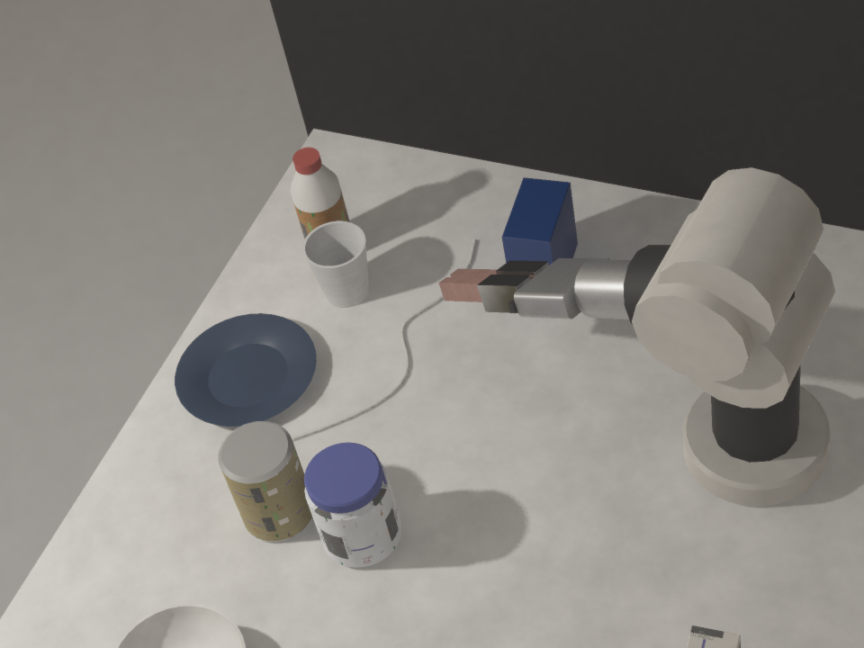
Q: distance from camera to pixel [31, 530]?
A: approximately 8.5 ft
Q: Compute the depth of pixel [320, 221] in camera coordinates.
A: approximately 6.0 ft
Q: Which one is more in the foreground, pixel [379, 316] or the can @ [265, 480]?
A: the can @ [265, 480]
Q: Let me know the depth of the cup @ [338, 262].
A: approximately 6.1 ft
Q: Does the camera see pixel [71, 492] from a shorter distance than pixel [320, 30]?
A: no
Q: Estimate the distance from the camera to pixel [15, 84].
A: approximately 11.0 ft
Q: What is the depth value of the box @ [541, 222]?
A: approximately 5.7 ft
Q: Distance of pixel [393, 507] from the lens?
A: approximately 5.2 ft
